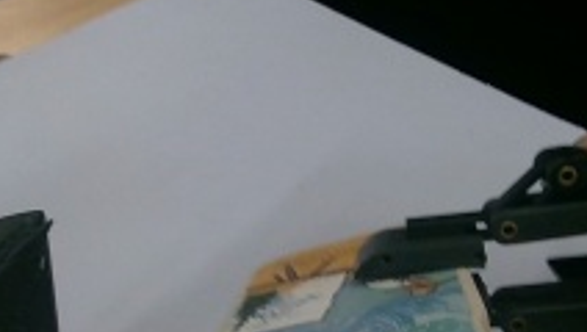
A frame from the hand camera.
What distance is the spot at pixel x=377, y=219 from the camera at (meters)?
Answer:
about 0.370 m
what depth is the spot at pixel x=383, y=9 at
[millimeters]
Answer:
about 1132 mm
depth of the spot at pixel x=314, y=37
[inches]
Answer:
about 20.0 in
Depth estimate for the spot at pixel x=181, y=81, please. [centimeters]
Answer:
about 43.1 cm
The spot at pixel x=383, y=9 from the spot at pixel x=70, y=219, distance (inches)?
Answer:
about 36.0 in
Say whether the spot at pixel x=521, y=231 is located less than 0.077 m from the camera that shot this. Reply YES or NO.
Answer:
NO
